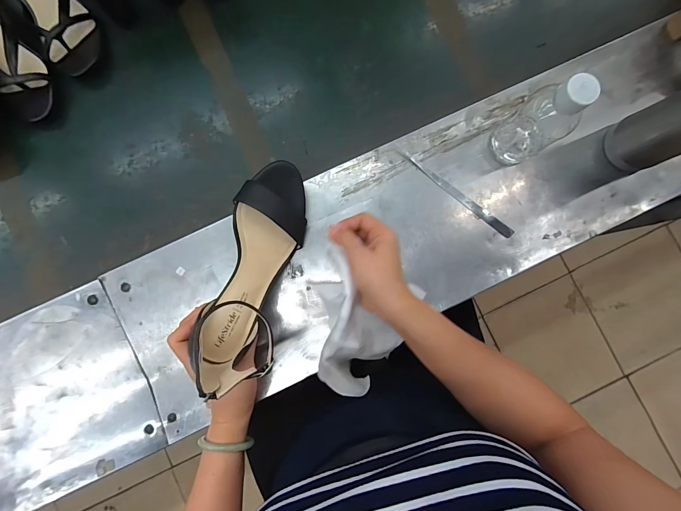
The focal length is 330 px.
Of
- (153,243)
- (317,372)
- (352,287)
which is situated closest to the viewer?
(352,287)

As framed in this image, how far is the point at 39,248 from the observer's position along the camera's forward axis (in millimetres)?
450

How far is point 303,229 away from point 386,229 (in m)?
0.110

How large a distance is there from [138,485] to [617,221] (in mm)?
1527

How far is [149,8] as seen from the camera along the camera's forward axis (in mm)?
494

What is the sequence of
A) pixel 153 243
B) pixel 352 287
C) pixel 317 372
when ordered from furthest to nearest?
pixel 153 243 → pixel 317 372 → pixel 352 287

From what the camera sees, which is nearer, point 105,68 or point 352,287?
point 352,287

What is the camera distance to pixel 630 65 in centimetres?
44.4

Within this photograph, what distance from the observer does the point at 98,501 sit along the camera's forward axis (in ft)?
3.612

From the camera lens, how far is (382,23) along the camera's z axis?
1.615 feet

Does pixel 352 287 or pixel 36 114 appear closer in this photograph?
pixel 352 287

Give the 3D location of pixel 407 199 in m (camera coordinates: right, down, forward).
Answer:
(0.088, -0.073, 0.434)

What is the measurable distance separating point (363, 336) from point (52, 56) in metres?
0.573

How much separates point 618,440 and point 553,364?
337 mm

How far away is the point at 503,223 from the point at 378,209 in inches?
6.55

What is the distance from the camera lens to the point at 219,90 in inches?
18.98

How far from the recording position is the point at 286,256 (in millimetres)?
411

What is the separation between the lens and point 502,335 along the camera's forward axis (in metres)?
1.182

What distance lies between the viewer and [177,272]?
0.426 m

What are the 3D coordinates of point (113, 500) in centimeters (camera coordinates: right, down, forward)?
(-75.9, 81.9, 111.0)

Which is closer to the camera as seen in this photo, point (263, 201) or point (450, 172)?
point (263, 201)

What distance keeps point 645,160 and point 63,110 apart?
0.782m

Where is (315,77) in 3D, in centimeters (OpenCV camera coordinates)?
(-3.7, -25.9, 48.3)
